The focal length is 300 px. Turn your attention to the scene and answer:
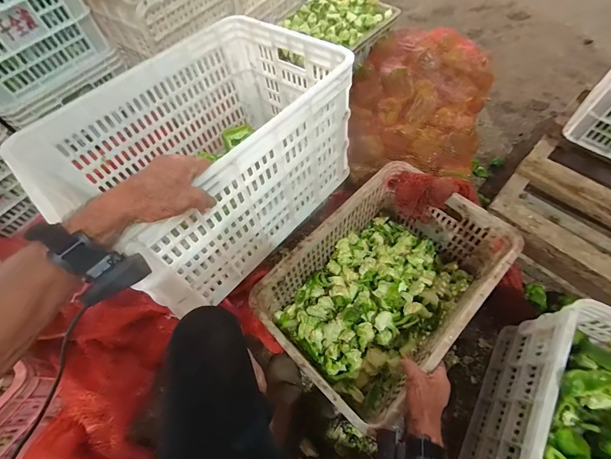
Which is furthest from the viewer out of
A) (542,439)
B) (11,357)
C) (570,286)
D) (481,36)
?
(481,36)

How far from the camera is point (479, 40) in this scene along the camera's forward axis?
4.580ft

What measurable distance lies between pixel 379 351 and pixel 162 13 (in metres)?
1.03

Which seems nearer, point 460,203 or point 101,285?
point 101,285

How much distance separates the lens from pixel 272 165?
0.51 meters

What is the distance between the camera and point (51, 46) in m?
0.70

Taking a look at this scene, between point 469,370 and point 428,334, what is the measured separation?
8.52 inches

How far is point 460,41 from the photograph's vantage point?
103.1 cm

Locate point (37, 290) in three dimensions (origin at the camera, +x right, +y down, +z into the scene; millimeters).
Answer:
(-261, 59, 289)

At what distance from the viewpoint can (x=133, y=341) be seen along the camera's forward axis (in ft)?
2.34

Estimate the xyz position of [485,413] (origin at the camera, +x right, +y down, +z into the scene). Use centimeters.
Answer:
(42.1, 42.9, 69.4)

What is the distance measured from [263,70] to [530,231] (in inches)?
30.76

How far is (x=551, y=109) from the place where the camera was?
1173mm

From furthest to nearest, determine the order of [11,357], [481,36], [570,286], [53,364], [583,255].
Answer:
[481,36] > [570,286] > [583,255] > [53,364] > [11,357]

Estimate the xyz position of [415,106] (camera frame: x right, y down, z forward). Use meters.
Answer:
(0.338, -0.375, 0.910)

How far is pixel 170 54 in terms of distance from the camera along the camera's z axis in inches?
23.71

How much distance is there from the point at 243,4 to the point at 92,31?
0.48 meters

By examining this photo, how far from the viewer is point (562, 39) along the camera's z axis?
1.32 metres

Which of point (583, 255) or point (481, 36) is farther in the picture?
point (481, 36)

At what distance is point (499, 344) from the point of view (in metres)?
0.78

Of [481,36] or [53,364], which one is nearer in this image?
[53,364]

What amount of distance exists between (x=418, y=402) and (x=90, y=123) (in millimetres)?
762

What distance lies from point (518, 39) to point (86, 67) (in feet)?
5.63
